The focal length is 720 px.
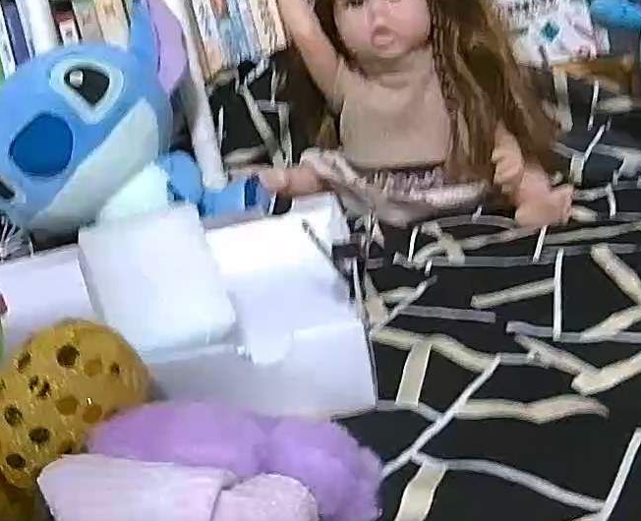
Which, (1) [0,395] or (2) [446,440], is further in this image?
(2) [446,440]

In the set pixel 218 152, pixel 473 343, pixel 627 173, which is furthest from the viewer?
pixel 218 152

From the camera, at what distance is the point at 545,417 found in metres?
0.252

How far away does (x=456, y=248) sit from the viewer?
44.2 centimetres

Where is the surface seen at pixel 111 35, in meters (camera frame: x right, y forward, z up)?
(-0.172, 0.596, 0.198)

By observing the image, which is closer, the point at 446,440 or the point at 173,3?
the point at 446,440

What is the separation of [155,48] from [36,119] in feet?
0.361

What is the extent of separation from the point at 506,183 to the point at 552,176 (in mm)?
82

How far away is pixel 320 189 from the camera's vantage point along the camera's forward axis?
0.564 m

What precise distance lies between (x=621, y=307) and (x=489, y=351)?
7.7cm

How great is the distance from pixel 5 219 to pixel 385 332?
1.180ft

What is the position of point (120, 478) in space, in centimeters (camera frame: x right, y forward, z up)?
(-3.5, 12.3, -3.9)

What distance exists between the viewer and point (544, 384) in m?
0.273

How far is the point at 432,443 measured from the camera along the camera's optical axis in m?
0.248

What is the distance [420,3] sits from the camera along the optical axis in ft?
1.593

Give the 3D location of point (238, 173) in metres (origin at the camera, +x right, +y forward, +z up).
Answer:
(-0.060, 0.548, 0.066)

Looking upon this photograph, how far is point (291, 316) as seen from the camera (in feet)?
1.209

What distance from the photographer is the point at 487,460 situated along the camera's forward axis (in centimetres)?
23.4

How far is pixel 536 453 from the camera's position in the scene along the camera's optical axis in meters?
0.232

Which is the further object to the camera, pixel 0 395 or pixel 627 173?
pixel 627 173

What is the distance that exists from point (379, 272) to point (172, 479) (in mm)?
305

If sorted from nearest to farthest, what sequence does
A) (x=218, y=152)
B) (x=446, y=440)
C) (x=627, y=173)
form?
(x=446, y=440)
(x=627, y=173)
(x=218, y=152)

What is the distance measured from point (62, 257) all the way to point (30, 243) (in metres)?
0.098
